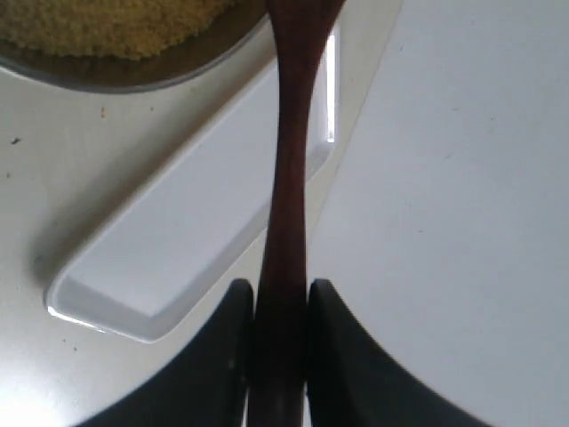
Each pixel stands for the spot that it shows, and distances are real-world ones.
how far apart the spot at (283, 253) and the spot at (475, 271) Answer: 442 millimetres
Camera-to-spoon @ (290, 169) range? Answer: 106 millimetres
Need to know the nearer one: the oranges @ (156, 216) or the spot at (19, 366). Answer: no oranges in view
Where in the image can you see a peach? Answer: not in this picture
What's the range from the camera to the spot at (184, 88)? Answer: 241 millimetres
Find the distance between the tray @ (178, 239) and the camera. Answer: 333 millimetres
